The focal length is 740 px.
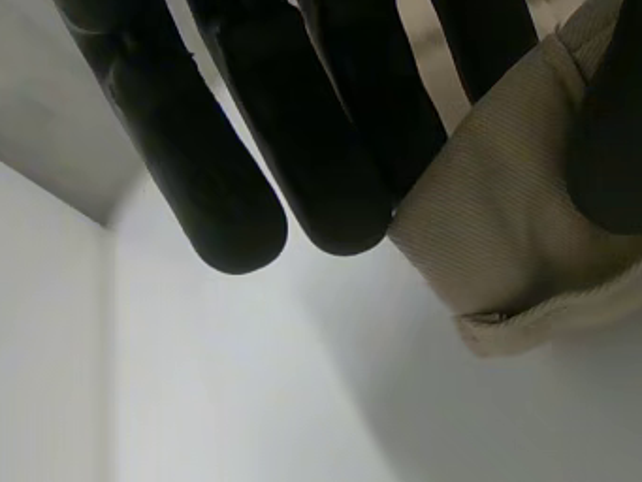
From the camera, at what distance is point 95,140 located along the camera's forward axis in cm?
57.7

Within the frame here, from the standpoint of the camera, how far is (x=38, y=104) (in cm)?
55.9

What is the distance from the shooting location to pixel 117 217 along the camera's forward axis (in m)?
0.570

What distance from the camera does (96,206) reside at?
23.42 inches

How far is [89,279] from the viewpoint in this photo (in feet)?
1.681
